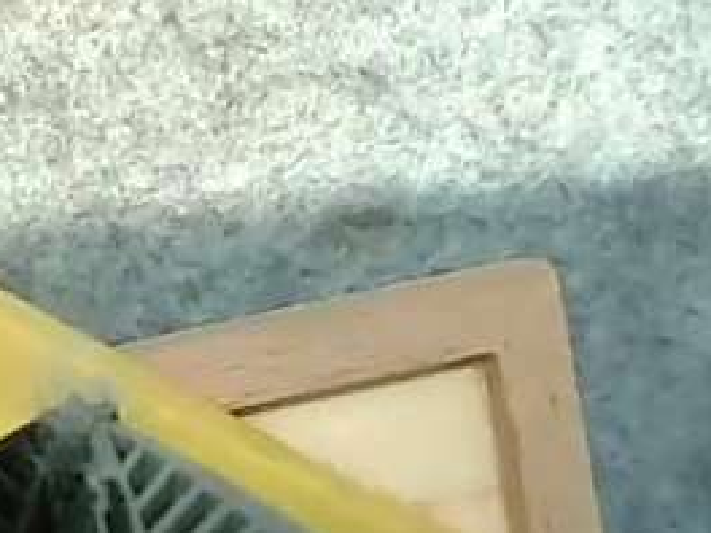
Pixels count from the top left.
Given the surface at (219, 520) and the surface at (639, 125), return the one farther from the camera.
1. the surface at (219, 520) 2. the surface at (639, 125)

2

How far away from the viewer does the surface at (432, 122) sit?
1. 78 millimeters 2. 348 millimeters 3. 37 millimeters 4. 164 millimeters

4

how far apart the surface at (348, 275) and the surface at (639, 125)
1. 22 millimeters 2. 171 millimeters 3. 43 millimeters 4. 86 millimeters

3

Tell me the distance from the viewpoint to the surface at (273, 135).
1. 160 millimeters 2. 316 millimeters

1

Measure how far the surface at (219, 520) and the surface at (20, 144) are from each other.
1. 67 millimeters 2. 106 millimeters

1

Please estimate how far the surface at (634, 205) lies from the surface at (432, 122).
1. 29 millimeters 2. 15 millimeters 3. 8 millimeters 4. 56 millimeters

1

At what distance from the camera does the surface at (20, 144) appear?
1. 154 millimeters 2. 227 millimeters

1

